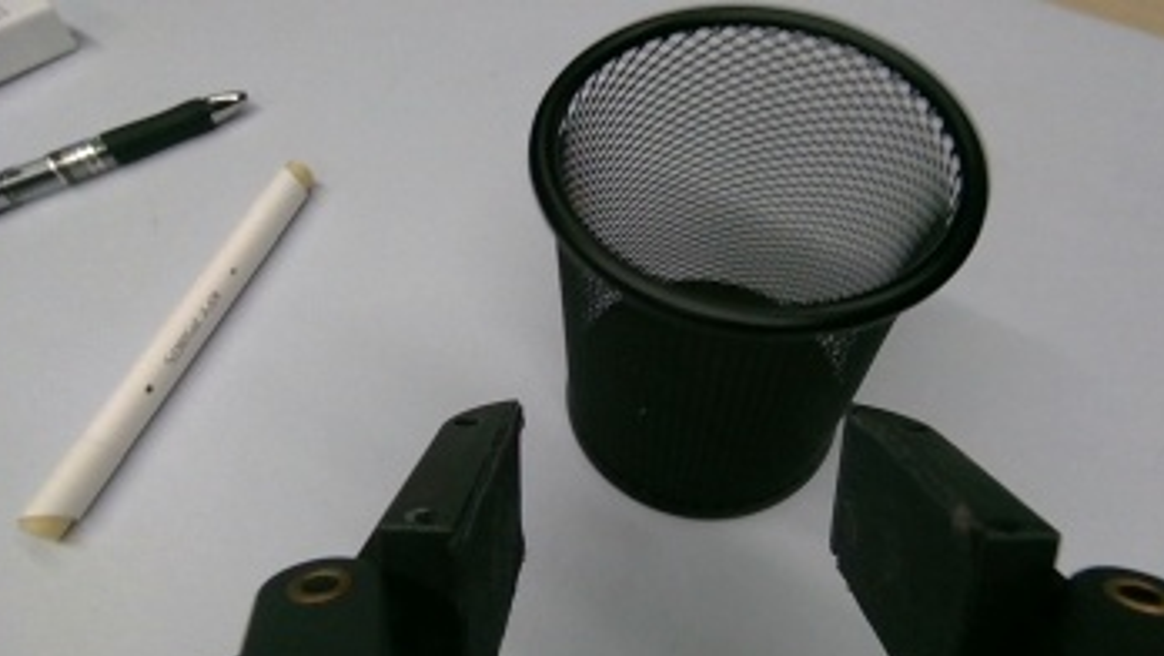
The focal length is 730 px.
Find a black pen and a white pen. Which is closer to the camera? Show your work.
Black pen: at (142, 138), depth ≈ 27.3 cm
White pen: at (88, 463), depth ≈ 20.6 cm
Comparison: 20.6 < 27.3
Closer to the camera: white pen
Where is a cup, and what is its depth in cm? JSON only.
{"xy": [757, 172], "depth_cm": 19.8}
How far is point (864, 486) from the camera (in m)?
0.09
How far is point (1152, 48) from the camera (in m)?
0.32
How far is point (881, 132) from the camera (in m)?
0.17
